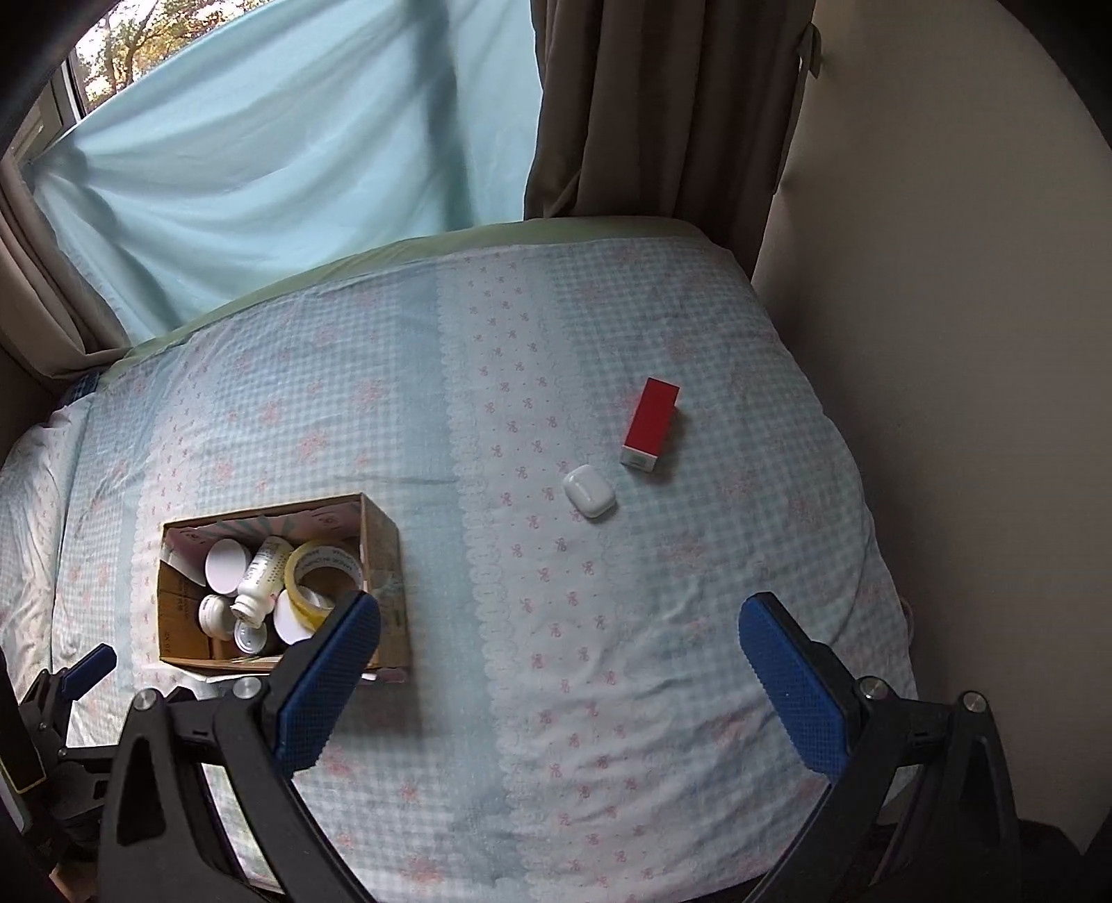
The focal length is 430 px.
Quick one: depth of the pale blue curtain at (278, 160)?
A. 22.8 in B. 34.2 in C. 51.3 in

A. 22.8 in

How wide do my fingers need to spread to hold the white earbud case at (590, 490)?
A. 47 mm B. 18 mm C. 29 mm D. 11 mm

A. 47 mm

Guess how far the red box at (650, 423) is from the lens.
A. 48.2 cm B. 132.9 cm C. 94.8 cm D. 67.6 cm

A. 48.2 cm

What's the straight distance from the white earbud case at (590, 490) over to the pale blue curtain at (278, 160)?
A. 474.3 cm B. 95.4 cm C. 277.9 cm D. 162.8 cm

B. 95.4 cm

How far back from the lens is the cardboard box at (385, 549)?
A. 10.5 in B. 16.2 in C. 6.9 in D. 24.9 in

B. 16.2 in

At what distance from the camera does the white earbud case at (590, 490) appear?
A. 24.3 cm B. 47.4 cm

B. 47.4 cm

